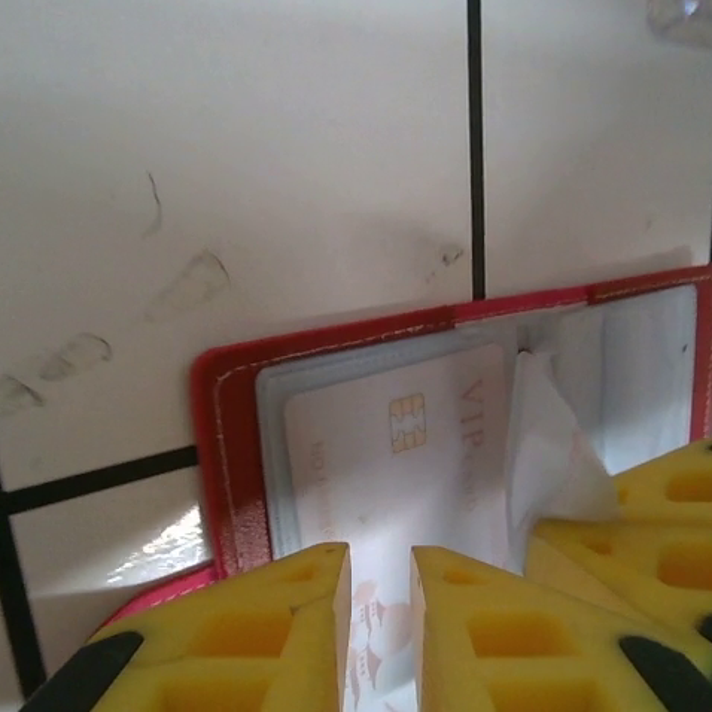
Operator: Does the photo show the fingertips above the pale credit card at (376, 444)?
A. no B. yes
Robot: A
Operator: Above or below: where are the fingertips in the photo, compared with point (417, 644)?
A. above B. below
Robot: A
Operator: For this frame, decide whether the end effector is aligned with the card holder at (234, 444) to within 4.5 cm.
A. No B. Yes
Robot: B
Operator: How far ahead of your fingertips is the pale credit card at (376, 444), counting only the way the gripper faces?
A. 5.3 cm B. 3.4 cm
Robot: B
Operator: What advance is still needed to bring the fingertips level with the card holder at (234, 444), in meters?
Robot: 0.020 m
